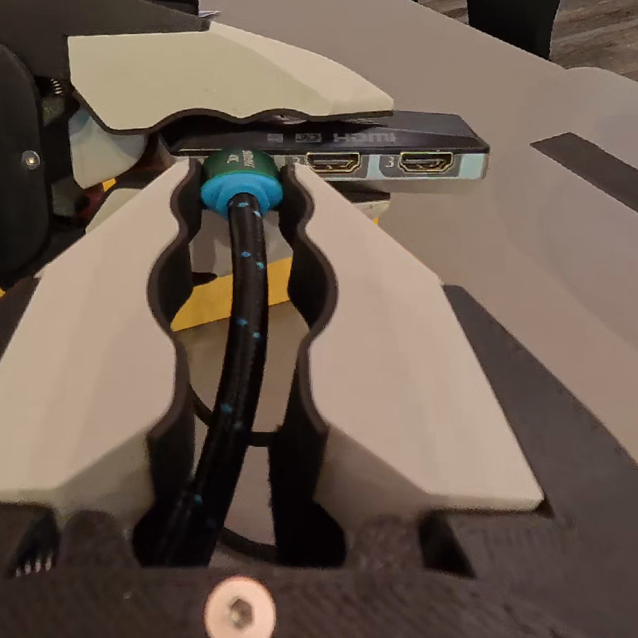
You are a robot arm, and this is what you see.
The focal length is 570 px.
The vector from the switch located at (382,144) to the desk located at (589,250) has a length of 36.4 centimeters.
Of the desk located at (589,250) and the spot at pixel (563,123), the one farther from the camera is the spot at pixel (563,123).
In camera coordinates, the spot at pixel (147,370) has a depth of 7.8 centimeters.
The range from the camera to the spot at pixel (215,376) is 39.4 centimeters.
The difference in camera distance, the switch located at (382,144) minus the spot at pixel (91,319), is 7.1 centimeters.
